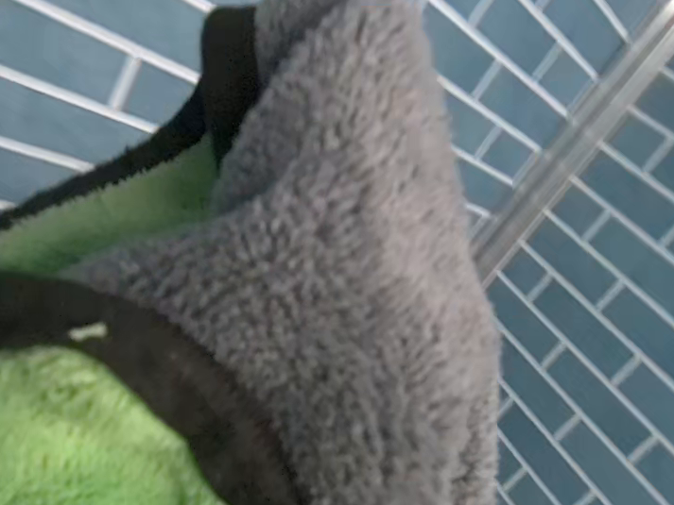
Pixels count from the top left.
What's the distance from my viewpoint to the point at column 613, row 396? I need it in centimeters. 66.9 centimeters.
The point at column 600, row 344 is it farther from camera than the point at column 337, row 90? Yes.
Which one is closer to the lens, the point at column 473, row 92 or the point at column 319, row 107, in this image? The point at column 319, row 107.
